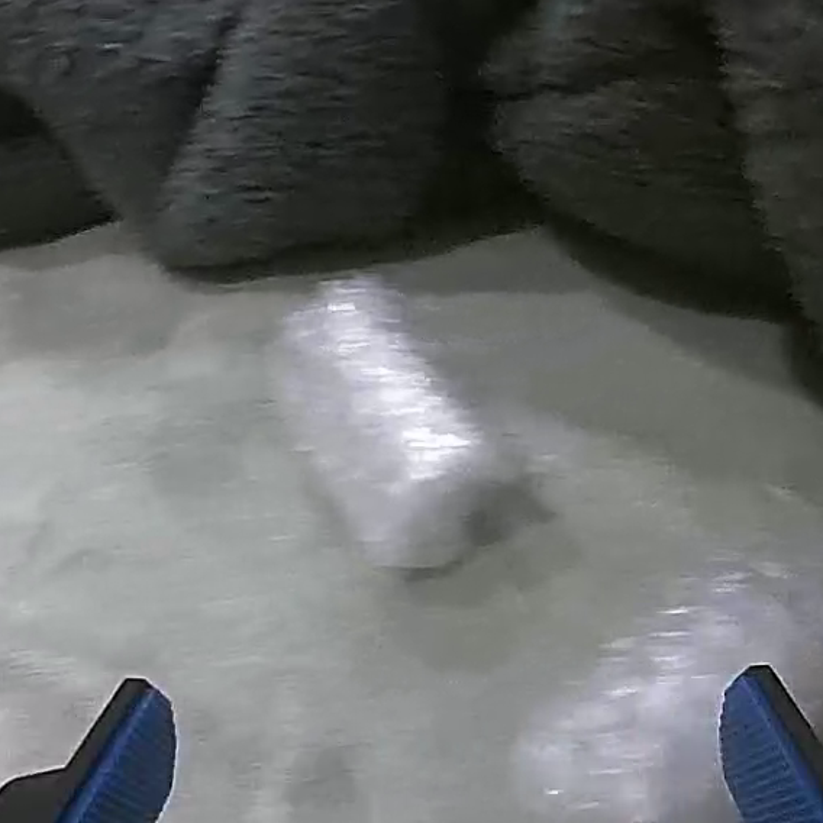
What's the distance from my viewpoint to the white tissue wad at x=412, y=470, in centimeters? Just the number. 16.6
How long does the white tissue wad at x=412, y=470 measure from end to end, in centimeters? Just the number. 6.4
